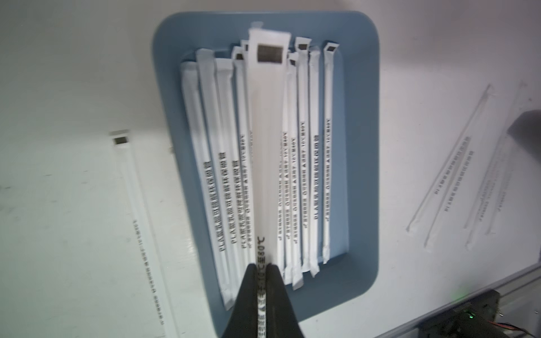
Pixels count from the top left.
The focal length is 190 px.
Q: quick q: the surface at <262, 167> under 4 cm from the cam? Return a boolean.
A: False
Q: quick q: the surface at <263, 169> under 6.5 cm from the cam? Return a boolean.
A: False
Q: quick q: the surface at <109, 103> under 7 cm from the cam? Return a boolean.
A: False
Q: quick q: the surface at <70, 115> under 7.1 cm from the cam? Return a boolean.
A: False
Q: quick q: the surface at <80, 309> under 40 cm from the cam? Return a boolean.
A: True
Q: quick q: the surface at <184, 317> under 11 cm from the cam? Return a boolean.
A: False
